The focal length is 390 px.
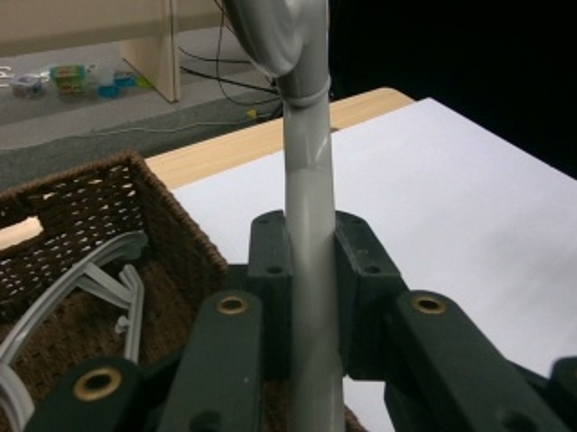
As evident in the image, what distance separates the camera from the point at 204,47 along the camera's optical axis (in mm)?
2111

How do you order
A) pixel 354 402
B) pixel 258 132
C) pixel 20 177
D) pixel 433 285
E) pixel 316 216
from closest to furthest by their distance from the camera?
pixel 316 216
pixel 354 402
pixel 433 285
pixel 258 132
pixel 20 177

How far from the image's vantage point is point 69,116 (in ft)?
5.50

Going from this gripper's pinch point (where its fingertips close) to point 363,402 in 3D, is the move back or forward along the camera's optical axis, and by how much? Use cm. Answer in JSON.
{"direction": "forward", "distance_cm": 22.4}

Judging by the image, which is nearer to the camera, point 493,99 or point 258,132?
point 258,132

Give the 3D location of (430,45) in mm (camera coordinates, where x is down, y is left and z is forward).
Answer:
(-548, -453, 1265)

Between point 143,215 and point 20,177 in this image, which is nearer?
point 143,215

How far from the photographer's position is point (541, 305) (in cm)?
44.5

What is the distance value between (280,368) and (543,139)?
4.100 ft

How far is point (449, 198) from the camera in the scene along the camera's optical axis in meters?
0.56

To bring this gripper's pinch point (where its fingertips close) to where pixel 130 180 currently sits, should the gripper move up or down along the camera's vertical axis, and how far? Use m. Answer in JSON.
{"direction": "up", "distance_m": 0.039}

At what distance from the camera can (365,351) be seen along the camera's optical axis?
82 millimetres

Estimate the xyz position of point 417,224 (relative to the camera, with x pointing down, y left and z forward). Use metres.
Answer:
(0.010, -0.165, 0.509)

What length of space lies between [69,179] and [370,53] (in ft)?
4.52

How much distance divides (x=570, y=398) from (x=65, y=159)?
170.6cm

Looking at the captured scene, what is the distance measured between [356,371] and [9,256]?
332 millimetres

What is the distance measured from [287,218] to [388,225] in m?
0.41

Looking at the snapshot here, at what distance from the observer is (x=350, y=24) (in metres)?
1.48

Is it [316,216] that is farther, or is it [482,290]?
[482,290]

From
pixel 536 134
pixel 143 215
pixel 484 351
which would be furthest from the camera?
pixel 536 134

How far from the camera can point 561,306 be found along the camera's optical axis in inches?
17.62

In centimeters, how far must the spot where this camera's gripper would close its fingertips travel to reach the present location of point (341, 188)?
43.2

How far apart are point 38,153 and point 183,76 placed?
0.87 m

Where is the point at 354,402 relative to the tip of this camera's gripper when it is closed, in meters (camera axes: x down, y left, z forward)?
(0.153, -0.050, 0.223)

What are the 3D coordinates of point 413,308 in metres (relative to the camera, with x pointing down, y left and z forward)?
(0.017, -0.022, 0.071)

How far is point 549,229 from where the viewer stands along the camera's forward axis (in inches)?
21.25

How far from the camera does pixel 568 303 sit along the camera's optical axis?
453mm
